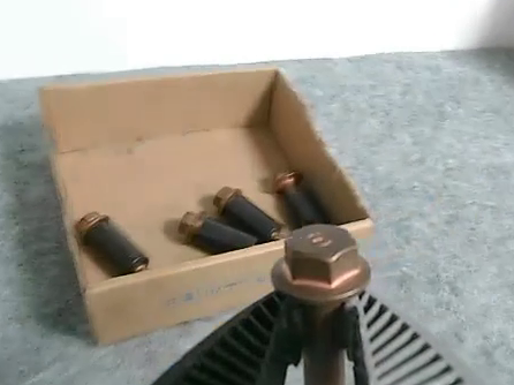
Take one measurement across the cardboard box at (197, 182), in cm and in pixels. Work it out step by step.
Actual size: about 16.2 cm
Edges: (63, 218), (325, 148)
Size in pixels = sqrt((325 - 63)^2 + (218 - 148)^2) = 271 px
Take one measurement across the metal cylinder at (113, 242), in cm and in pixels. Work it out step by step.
Actual size: about 1.9 cm
Edges: (98, 257), (123, 233)
Size in pixels = sqrt((123 - 98)^2 + (257 - 233)^2) = 35 px
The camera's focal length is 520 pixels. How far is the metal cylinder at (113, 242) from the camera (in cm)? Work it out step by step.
Depth = focal length * actual size / size in pixels = 520 * 1.9 / 35 = 28.2 cm
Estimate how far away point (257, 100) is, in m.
0.392
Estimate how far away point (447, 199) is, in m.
0.401
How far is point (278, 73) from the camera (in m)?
0.379
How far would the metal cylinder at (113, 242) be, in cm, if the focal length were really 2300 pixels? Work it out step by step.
Depth = focal length * actual size / size in pixels = 2300 * 1.9 / 35 = 124.9 cm
